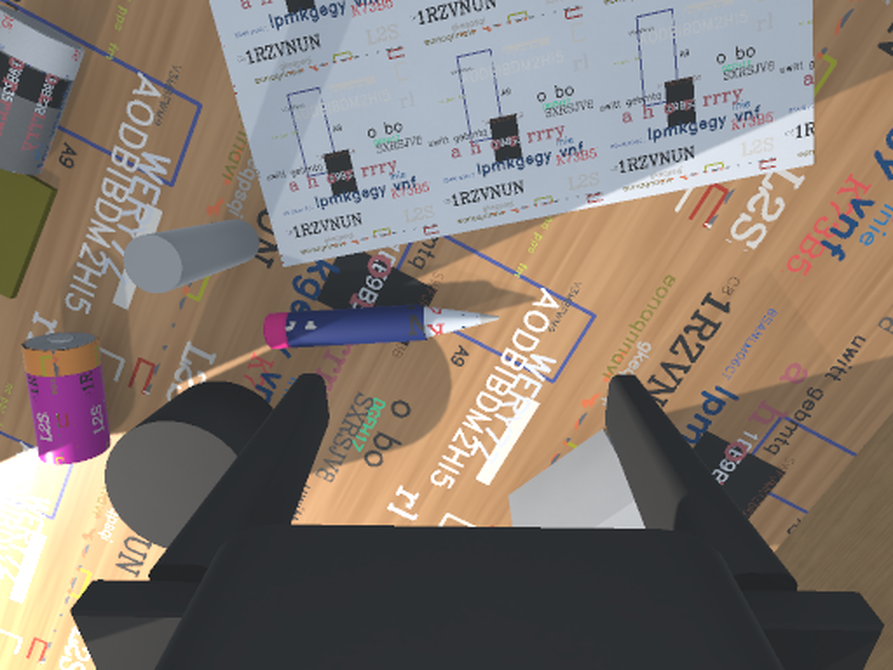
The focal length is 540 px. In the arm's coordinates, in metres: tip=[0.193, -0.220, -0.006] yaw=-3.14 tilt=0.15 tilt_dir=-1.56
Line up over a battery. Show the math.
Battery: at (67, 396)
Going straight down, the gripper lands at: (465, 321)
Offset right in the image ≈ -0.159 m
Offset up in the image ≈ -0.029 m
Image right, in the arm's axes = (cos(yaw), sin(yaw)) = (cos(-3.14), sin(-3.14)) = (-1.000, -0.002)
Image up, in the arm's axes = (-sin(yaw), cos(yaw)) = (0.002, -1.000)
Move = offset right * image right + offset up * image up = -0.159 * (-1.000, -0.002) + (-0.029) * (0.002, -1.000) = (0.159, 0.029) m
Target = tip + move = (0.193, -0.220) + (0.159, 0.029) = (0.352, -0.191) m
Distance to move = sqrt(0.159^2 + 0.029^2) = 0.162 m
Lined up before the move (within 0.02 m)? 0.162 >= 0.02, so no
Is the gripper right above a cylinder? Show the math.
Cylinder: at (189, 253)
Going straight down, the gripper lands at: (465, 321)
Offset right in the image ≈ -0.084 m
Offset up in the image ≈ 0.033 m
Image right, in the arm's axes = (cos(yaw), sin(yaw)) = (cos(-3.14), sin(-3.14)) = (-1.000, -0.002)
Image up, in the arm's axes = (-sin(yaw), cos(yaw)) = (0.002, -1.000)
Move = offset right * image right + offset up * image up = -0.084 * (-1.000, -0.002) + 0.033 * (0.002, -1.000) = (0.084, -0.033) m
Target = tip + move = (0.193, -0.220) + (0.084, -0.033) = (0.277, -0.253) m
Distance to move = sqrt(0.084^2 + (-0.033)^2) = 0.090 m
Lined up (within 0.02 m)? 0.090 >= 0.02, so no
